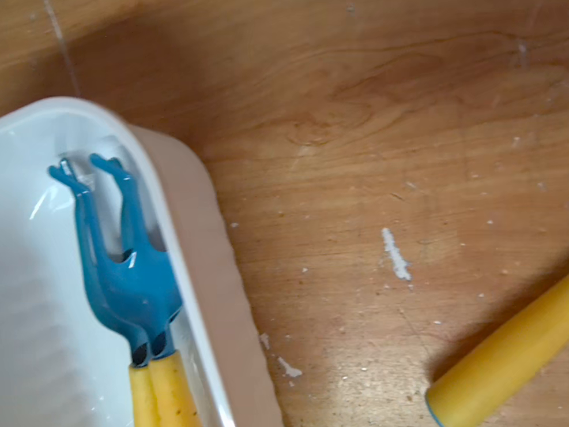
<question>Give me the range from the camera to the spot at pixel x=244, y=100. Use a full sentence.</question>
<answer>Along the camera's viewing axis, the spot at pixel x=244, y=100 is 0.214 meters out.</answer>
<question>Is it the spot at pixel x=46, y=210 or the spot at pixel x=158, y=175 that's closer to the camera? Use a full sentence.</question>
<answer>In the comparison between the spot at pixel x=46, y=210 and the spot at pixel x=158, y=175, the closer to the camera is the spot at pixel x=158, y=175.</answer>
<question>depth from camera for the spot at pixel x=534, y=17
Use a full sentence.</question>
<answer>The spot at pixel x=534, y=17 sits 0.164 meters from the camera.</answer>
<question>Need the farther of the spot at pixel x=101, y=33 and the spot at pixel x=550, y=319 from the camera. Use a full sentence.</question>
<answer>Measured from the camera, the farther of the spot at pixel x=101, y=33 and the spot at pixel x=550, y=319 is the spot at pixel x=101, y=33.</answer>
